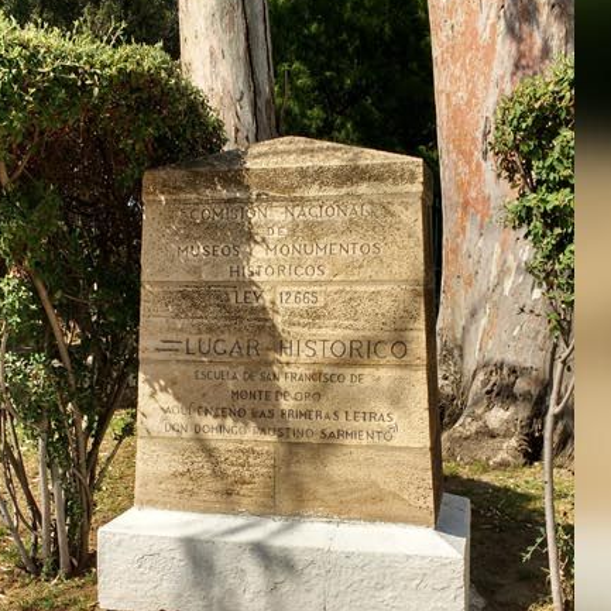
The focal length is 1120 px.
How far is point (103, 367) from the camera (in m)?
3.98
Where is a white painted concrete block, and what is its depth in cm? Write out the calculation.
Position in the image: (295, 572)
Opposite edges: (100, 562), (467, 580)
Size in the image = √((467 − 100)² + (580 − 562)²) = 367 px
True size ≈ 111.7 cm
Distance = focal length × true size / size in the image = 1120 × 111.7 / 367 = 340.9 cm
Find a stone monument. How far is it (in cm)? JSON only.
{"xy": [291, 402], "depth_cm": 353.4}
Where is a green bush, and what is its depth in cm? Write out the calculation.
Position in the image: (71, 263)
Opposite edges: (38, 570), (99, 43)
Size in the image = √((99 − 38)² + (570 − 43)²) = 531 px
True size ≈ 181.2 cm
Distance = focal length × true size / size in the image = 1120 × 181.2 / 531 = 382.2 cm
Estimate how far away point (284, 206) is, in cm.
350.1
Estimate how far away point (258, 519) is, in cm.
355.4
